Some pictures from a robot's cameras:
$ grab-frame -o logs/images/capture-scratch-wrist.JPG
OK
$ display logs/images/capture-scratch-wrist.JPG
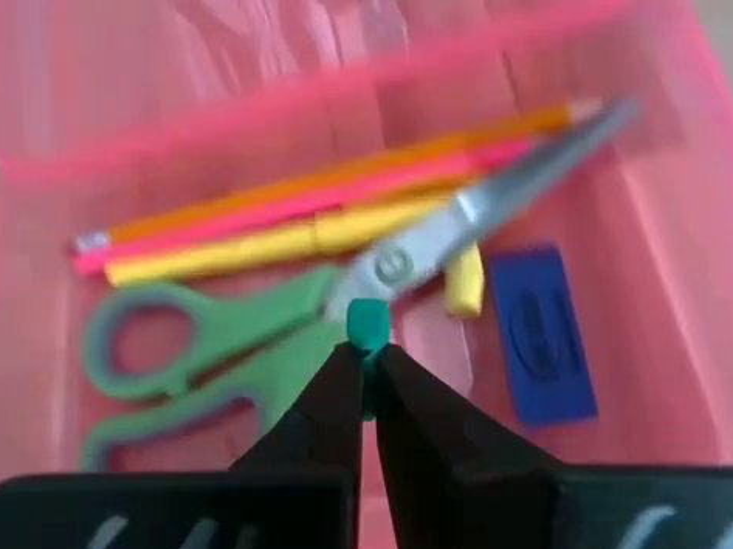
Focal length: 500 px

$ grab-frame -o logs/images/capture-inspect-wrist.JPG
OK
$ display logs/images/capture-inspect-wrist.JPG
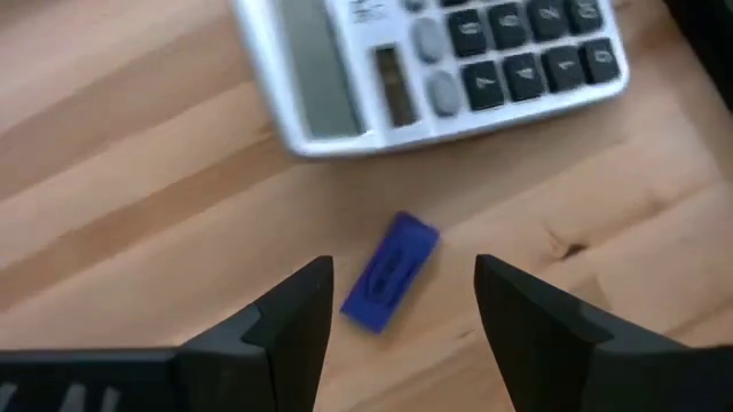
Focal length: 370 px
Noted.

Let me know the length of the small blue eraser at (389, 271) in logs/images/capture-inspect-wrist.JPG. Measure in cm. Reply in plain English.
Along its longest axis, the small blue eraser at (389, 271) in logs/images/capture-inspect-wrist.JPG measures 5.0 cm.
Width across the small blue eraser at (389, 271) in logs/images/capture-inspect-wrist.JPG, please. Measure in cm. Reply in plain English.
The real-world width of the small blue eraser at (389, 271) in logs/images/capture-inspect-wrist.JPG is close to 2.0 cm.
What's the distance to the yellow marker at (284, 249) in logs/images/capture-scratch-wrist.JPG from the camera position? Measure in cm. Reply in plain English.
The range from the camera to the yellow marker at (284, 249) in logs/images/capture-scratch-wrist.JPG is 15.9 cm.
